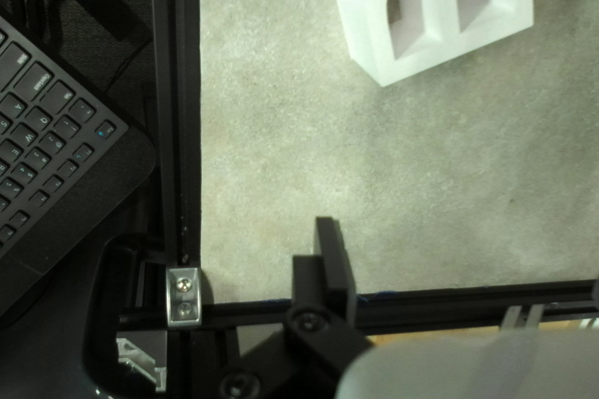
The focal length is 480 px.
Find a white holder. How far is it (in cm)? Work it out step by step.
Pixel: (434, 52)
Opposite edges: (343, 32), (517, 32)
Apparent span = 517 − 343 = 174 px
Physical span ≈ 7.0 cm
Distance = focal length × physical span ÷ apparent span = 480 × 7.0 ÷ 174 = 19.3 cm
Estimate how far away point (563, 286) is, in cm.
34.0
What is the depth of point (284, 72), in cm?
22.4
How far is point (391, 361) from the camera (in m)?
0.077
